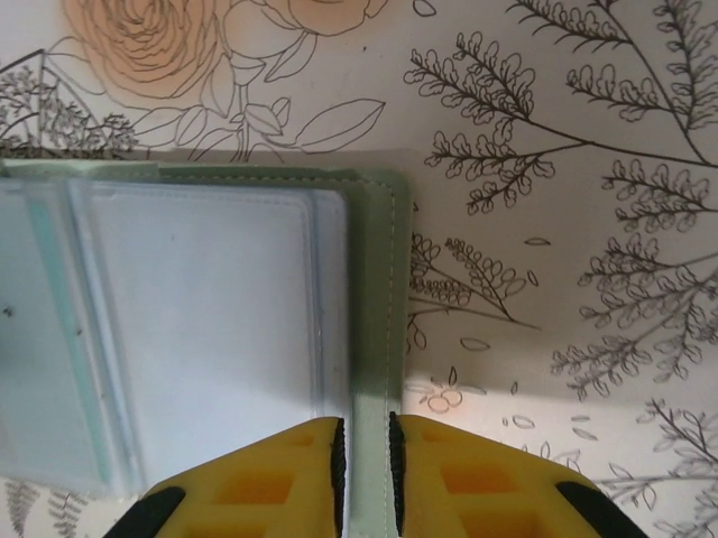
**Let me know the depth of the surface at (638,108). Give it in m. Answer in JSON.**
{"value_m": 0.08}

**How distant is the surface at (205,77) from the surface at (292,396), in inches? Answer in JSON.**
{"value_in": 3}

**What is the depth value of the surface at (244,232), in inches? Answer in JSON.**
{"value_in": 4}

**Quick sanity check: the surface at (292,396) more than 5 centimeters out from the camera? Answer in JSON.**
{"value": true}

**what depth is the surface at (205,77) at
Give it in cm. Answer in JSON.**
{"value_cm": 9}

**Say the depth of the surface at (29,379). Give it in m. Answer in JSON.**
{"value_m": 0.12}

